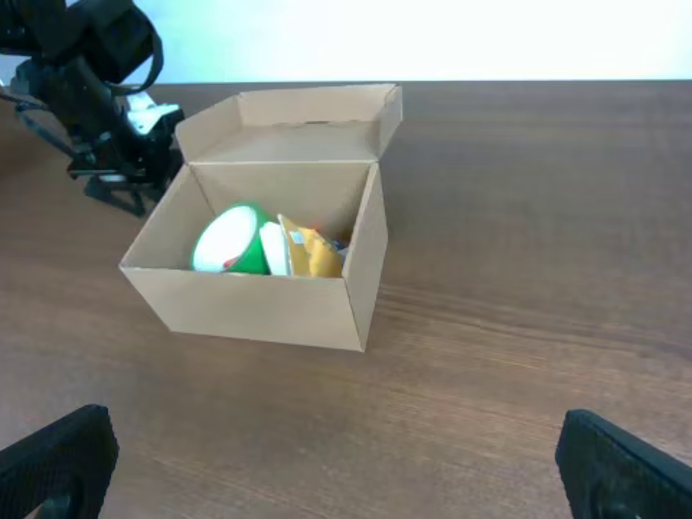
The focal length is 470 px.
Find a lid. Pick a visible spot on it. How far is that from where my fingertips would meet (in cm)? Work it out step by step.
Where the fingertips would meet: pixel (336, 429), depth ≈ 9.5 cm
Lid: pixel (327, 123), depth ≈ 53.8 cm
Ahead = object depth - fingertip depth = 53.8 - 9.5 = 44.3 cm
Right of the fingertips ≈ -1.1 cm
Down from the fingertips ≈ -18.9 cm
Total distance = sqrt(ahead^2 + right^2 + down^2) = sqrt(44.3^2 + (-1.1)^2 + (-18.9)^2) = 48.2 cm
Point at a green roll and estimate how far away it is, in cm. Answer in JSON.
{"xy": [228, 250], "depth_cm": 40.8}
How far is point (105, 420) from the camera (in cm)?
9.3
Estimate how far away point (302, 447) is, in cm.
35.5
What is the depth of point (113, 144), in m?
0.459
